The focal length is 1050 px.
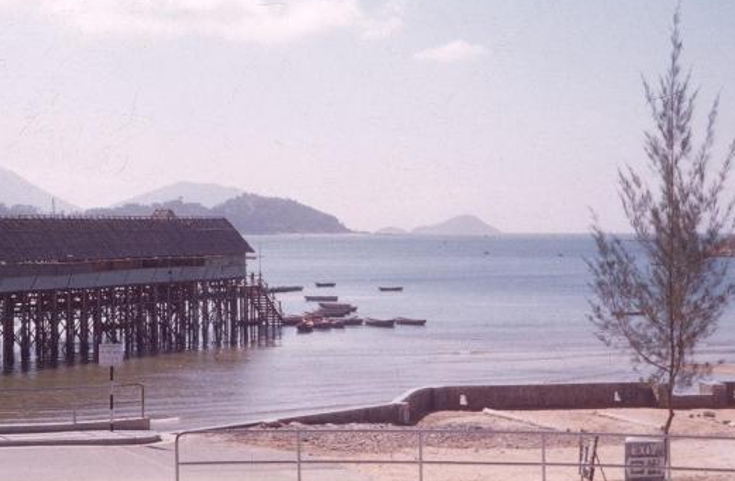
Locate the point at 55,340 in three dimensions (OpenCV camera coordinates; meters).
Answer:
(-13.57, 4.36, 45.94)

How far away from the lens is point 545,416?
28.0 m

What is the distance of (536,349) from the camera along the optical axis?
5785 cm

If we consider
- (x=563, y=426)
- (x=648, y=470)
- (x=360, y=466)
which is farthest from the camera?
(x=563, y=426)

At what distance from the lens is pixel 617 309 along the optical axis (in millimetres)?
16727

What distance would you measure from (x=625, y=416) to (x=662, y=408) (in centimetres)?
226

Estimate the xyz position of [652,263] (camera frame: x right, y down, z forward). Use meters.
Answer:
(4.41, 0.35, 16.18)

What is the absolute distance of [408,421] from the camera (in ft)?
89.8

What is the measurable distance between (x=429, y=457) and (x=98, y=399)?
742 inches

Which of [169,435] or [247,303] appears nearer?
[169,435]

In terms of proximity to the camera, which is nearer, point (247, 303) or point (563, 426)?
point (563, 426)

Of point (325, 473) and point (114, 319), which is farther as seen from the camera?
point (114, 319)

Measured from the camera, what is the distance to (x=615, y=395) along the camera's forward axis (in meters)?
30.9

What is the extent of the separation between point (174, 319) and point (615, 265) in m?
44.6

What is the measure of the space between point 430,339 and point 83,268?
26.0 meters

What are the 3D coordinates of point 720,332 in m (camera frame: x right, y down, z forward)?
(24.02, 6.24, 71.26)

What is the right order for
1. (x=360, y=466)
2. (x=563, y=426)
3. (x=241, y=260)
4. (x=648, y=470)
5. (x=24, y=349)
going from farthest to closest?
(x=241, y=260) > (x=24, y=349) > (x=563, y=426) > (x=360, y=466) > (x=648, y=470)

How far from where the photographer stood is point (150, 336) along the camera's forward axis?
5278 centimetres

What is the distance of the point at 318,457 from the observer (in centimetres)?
1694

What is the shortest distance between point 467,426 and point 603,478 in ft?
32.6

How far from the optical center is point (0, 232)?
42.5 meters

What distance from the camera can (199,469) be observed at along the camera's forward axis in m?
14.9

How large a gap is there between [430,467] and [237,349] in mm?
39274
